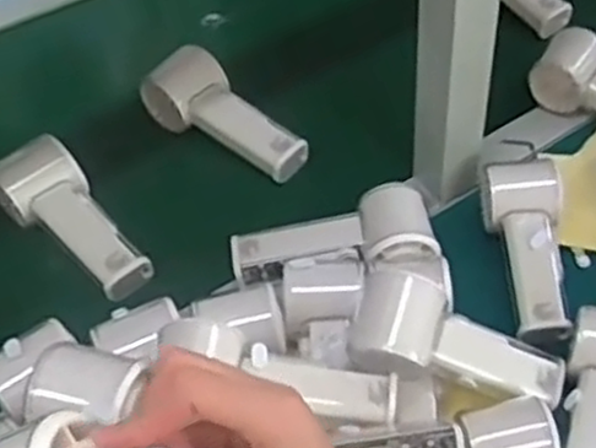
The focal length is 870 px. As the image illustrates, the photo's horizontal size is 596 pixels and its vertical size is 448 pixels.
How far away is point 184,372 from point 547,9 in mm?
664

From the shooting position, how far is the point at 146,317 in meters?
0.59

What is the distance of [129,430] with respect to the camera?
0.32 meters

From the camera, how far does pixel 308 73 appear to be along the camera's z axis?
1.01 meters

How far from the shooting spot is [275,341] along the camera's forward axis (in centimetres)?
59.5

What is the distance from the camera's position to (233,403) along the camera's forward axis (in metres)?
0.32

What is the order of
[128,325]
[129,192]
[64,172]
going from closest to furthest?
1. [128,325]
2. [64,172]
3. [129,192]

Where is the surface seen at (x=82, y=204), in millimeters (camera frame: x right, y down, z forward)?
(-166, -14, 713)

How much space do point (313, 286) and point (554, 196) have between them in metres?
0.20

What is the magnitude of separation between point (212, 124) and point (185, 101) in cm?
3.3

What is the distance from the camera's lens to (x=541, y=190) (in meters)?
0.66

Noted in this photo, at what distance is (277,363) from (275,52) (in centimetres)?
57.7

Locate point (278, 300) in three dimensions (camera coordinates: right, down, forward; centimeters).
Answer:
(-1.3, 5.4, 61.7)

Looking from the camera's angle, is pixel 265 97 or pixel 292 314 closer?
pixel 292 314

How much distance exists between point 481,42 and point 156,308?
294 mm

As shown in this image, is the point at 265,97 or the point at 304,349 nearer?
the point at 304,349

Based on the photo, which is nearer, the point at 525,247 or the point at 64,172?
the point at 525,247

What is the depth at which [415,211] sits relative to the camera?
26.27 inches

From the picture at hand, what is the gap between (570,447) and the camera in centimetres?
55.8

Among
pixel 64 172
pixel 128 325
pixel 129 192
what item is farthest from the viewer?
pixel 129 192

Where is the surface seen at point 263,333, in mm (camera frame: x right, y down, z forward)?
(-23, 74, 593)

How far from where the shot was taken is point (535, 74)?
78.4 cm

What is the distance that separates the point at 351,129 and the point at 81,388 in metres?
0.46
